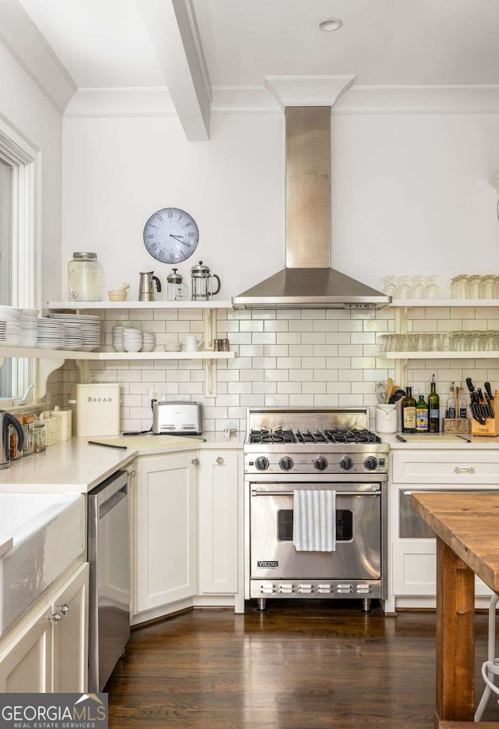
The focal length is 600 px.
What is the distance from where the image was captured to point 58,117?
156 inches

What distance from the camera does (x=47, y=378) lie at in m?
3.56

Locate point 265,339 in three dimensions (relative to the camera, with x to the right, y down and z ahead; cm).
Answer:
(11, -17, 407)

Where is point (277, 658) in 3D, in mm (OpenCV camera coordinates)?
(133, 1408, 2887)

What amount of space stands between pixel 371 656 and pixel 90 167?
342cm

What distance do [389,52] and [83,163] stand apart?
2.07 m

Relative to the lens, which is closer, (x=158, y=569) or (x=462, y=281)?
(x=158, y=569)

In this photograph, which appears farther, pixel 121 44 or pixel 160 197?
pixel 160 197

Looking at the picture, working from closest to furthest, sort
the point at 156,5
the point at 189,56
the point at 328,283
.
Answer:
1. the point at 156,5
2. the point at 189,56
3. the point at 328,283

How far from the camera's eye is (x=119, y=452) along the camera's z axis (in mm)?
3098

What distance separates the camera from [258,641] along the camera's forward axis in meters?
3.07

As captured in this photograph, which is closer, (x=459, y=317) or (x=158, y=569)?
(x=158, y=569)

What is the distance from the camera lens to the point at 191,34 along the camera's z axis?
3.10 m

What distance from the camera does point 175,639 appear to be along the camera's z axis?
310 centimetres

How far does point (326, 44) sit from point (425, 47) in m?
0.57

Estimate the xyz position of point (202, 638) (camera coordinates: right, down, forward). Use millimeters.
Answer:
(-244, 1415, 3115)

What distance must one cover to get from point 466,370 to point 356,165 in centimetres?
157

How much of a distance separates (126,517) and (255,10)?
262 cm

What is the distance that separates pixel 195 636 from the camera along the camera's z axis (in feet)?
10.3

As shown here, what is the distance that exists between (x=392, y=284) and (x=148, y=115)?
1992 mm

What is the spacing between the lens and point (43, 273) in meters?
3.71

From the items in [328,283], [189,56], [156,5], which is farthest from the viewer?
[328,283]

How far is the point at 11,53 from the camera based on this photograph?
3.15 metres
